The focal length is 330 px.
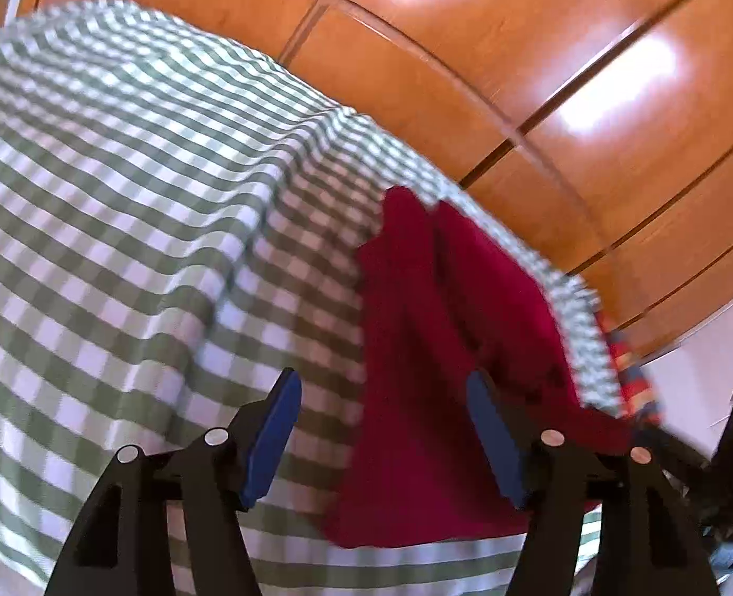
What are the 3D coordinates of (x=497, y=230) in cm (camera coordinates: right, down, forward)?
(22.0, -11.3, 50.8)

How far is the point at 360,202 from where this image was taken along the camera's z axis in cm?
30.4

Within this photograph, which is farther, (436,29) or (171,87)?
(436,29)

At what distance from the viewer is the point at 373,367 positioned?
19.0 centimetres

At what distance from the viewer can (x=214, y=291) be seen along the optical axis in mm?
154

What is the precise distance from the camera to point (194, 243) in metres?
0.174

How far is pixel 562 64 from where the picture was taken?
1.132ft

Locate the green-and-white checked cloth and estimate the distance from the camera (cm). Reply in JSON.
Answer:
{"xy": [135, 215], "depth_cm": 16.3}

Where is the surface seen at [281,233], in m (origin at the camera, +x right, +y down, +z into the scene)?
(-0.062, -0.046, 0.225)

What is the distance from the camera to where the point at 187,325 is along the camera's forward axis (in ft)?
0.433

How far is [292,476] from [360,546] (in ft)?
0.184

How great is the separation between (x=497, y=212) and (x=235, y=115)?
19.98 inches

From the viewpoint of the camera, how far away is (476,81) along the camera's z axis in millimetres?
406

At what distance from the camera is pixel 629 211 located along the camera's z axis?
0.523 metres

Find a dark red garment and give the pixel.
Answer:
(435, 374)

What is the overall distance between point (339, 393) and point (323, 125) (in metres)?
0.285

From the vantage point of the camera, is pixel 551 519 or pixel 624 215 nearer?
pixel 551 519

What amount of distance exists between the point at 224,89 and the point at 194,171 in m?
0.151

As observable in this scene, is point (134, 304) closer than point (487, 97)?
Yes
